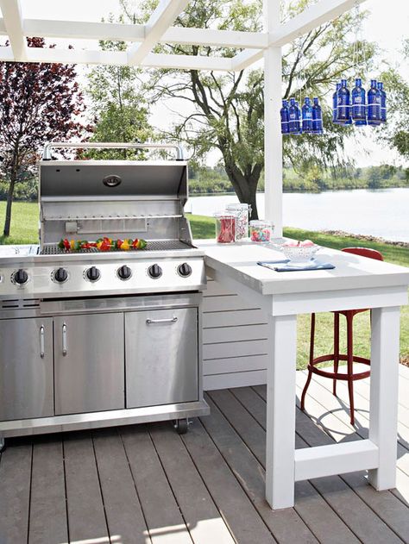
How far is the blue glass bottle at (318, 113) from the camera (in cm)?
302.7
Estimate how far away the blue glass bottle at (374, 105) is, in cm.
271.5
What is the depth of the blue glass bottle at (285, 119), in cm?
320.7
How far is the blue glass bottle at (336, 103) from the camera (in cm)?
276.6
